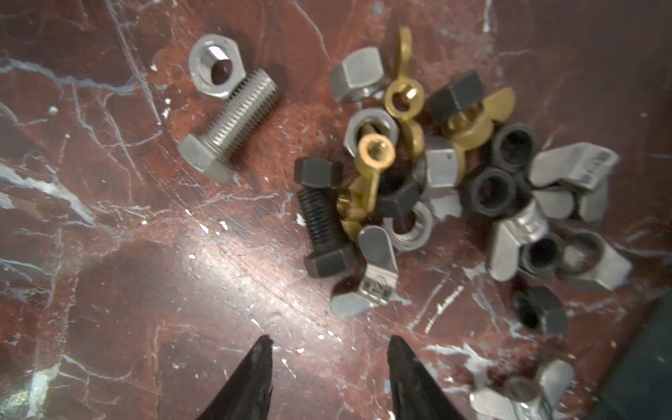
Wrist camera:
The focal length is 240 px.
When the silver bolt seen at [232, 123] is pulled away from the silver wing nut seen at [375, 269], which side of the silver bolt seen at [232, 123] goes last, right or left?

Right.

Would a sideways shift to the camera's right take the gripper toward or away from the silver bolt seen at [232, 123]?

Away from.

